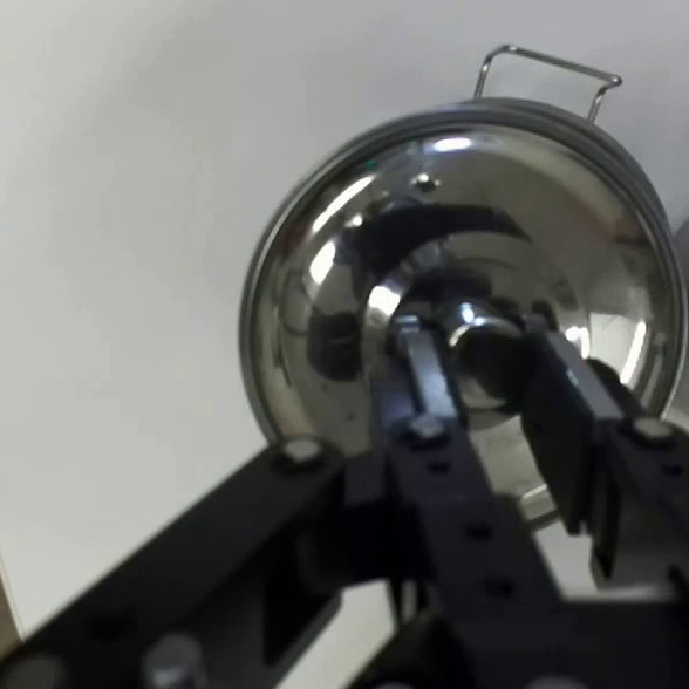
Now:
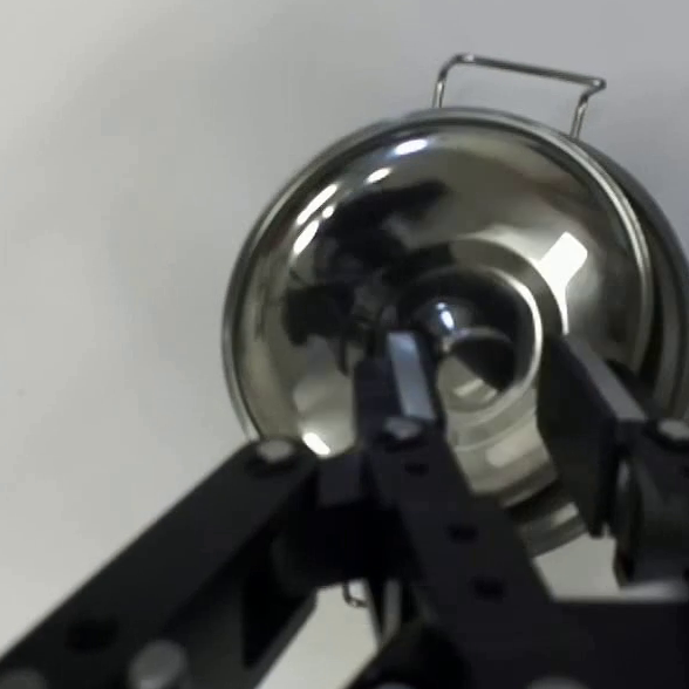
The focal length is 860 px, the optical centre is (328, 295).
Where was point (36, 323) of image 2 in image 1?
[115, 236]
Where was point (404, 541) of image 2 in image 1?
on the gripper
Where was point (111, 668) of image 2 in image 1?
on the gripper
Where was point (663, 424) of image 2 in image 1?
on the gripper
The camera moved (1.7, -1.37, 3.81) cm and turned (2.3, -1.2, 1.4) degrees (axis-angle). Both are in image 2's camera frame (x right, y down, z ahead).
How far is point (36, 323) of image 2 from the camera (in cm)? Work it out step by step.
In image 1: (115, 236)
Lens distortion: small
With the camera's turn undone = (115, 236) rotated by (-2.3, 1.2, -1.4) degrees = (133, 276)
Disparity in x = 133 - 36 = 97 px
Pixels from centre = 133 - 328 = -195 px
Depth = (focal length * move right - pixels from centre * move ahead) / disparity = (860 * 1.7 - (-195) * 3.81) / 97 = (1462 - (-742.95)) / 97 = 2204.95 / 97 = 22.7 cm
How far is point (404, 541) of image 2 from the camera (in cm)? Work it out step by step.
In image 1: it moves with the camera, so can't triangulate
Estimated depth ≈ 10.3 cm
